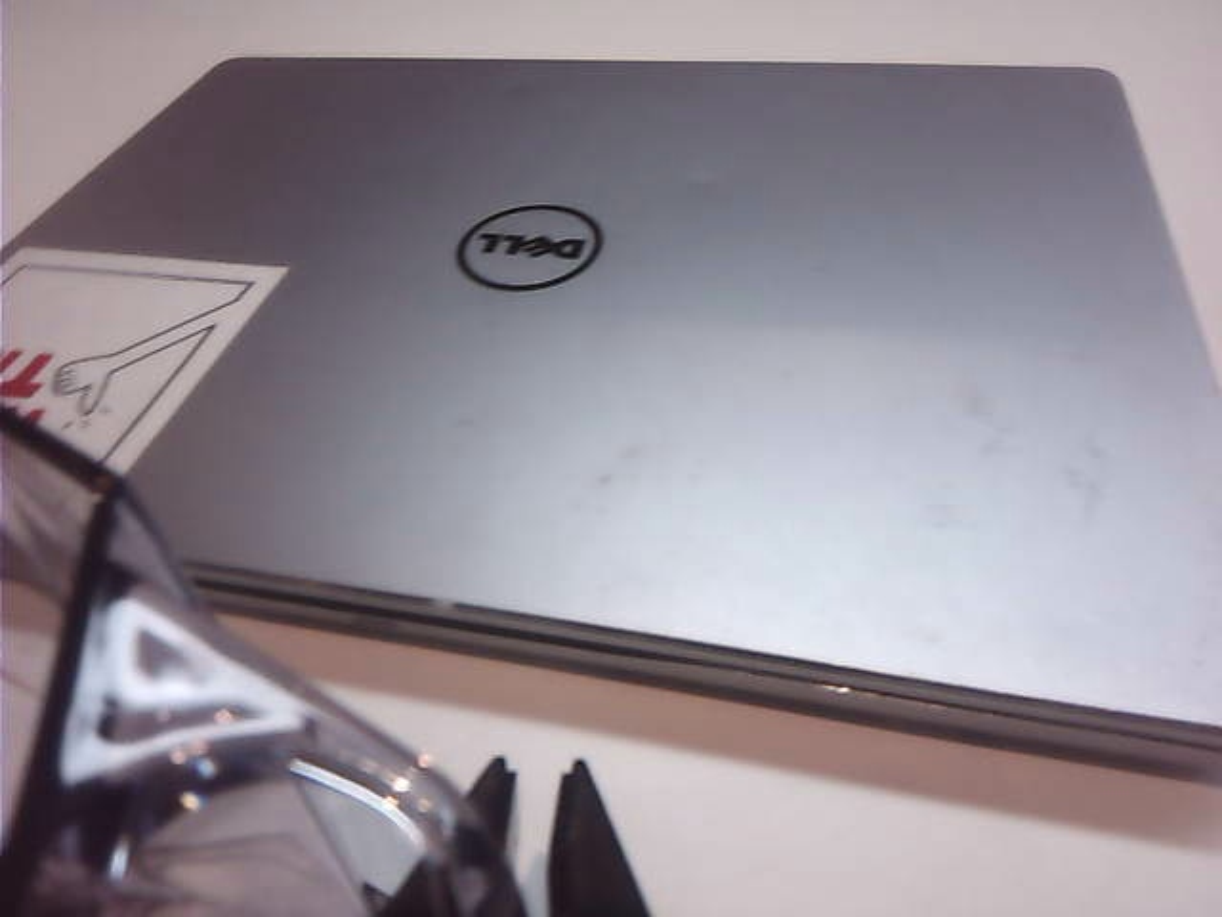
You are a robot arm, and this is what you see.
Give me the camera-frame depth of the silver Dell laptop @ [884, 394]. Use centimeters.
18.8 cm.
